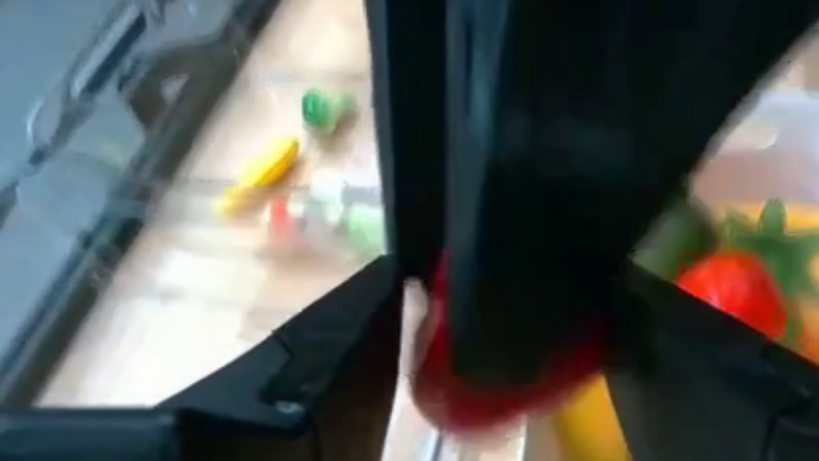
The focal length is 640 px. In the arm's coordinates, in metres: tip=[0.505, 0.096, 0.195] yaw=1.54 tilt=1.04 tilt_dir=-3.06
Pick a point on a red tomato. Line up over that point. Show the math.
Red tomato: at (727, 279)
Going straight down, the gripper lands at: (507, 280)
Offset right in the picture: about 0.058 m
Offset up in the picture: about 0.040 m
Picture right, in the arm's axes = (cos(yaw), sin(yaw)) = (cos(1.54), sin(1.54)) = (0.031, 1.000)
Picture up, in the arm's axes = (-sin(yaw), cos(yaw)) = (-1.000, 0.031)
Move = offset right * picture right + offset up * picture up = 0.058 * (0.031, 1.000) + 0.040 * (-1.000, 0.031) = (-0.038, 0.059) m
Goal = tip + move = (0.505, 0.096) + (-0.038, 0.059) = (0.467, 0.155) m
Length of the move = sqrt((-0.038)^2 + 0.059^2) = 0.070 m
Lined up to begin with (within 0.02 m)? 0.070 >= 0.02, so no
